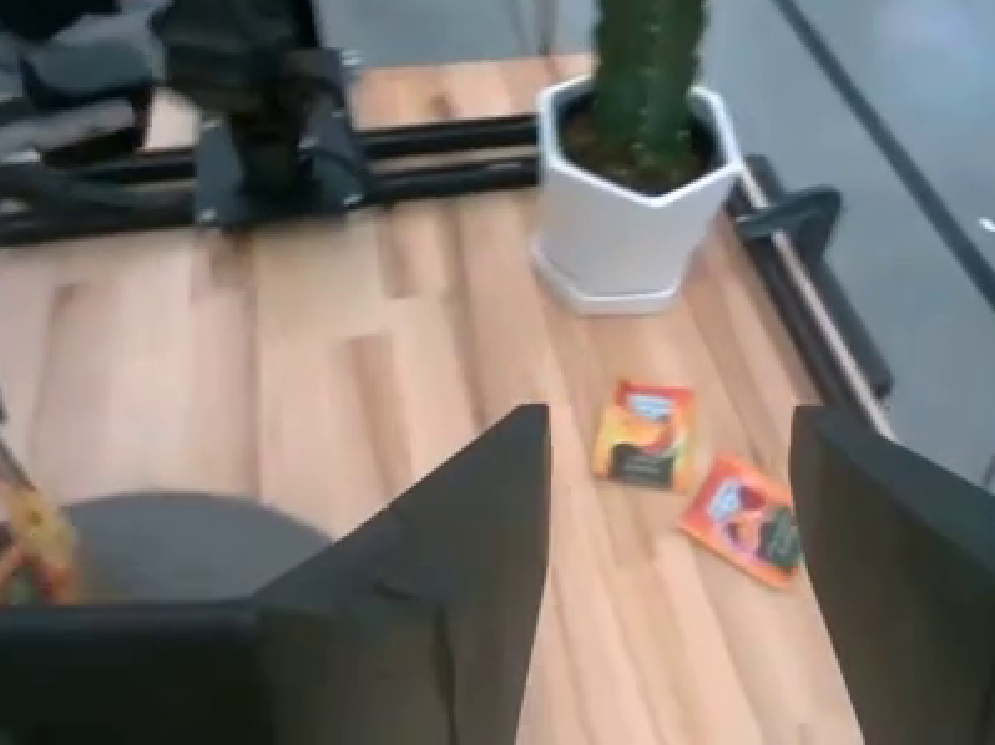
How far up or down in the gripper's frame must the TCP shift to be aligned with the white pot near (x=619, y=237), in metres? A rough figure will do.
Down 0.10 metres
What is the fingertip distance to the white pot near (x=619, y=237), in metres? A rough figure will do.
Around 0.44 metres
